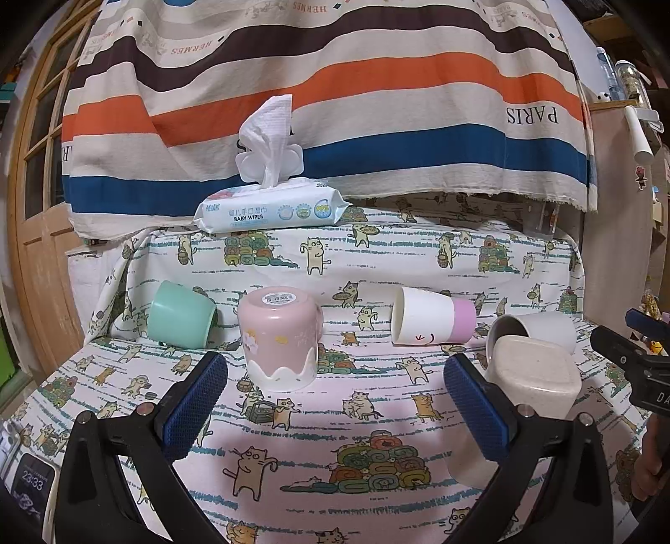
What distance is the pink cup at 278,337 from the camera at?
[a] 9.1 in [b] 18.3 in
[a]
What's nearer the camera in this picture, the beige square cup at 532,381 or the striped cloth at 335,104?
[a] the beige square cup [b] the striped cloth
[a]
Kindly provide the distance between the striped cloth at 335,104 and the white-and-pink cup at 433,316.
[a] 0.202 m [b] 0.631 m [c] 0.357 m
[c]
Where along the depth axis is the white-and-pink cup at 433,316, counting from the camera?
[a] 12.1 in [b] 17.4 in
[a]
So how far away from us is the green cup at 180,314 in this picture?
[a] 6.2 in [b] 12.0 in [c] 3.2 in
[b]
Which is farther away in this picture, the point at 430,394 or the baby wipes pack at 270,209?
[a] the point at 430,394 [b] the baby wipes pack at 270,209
[b]
